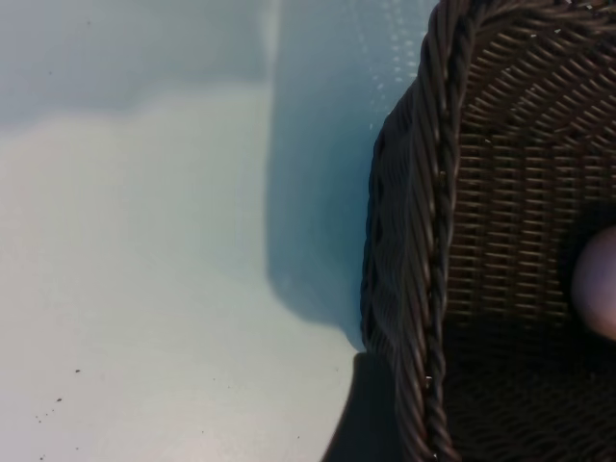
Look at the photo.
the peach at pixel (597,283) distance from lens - 0.29 metres
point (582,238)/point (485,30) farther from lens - point (582,238)
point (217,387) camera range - 0.25 metres
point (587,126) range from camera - 0.30 metres
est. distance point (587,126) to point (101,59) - 0.27 metres
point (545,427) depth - 0.24 metres
